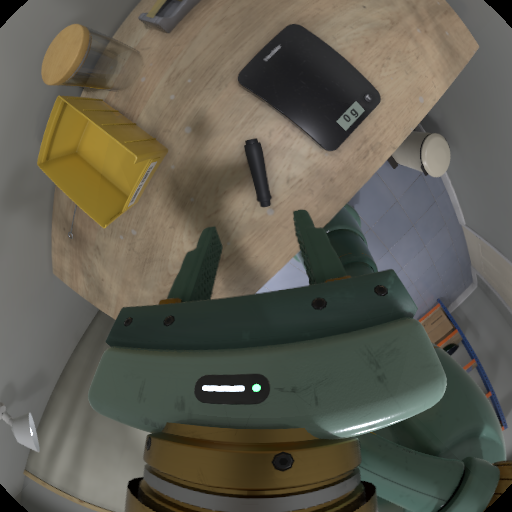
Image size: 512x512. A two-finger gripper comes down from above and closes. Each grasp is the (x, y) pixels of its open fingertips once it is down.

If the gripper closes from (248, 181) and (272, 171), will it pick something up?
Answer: Yes

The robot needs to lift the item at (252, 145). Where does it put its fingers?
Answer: [[246, 175], [272, 170]]

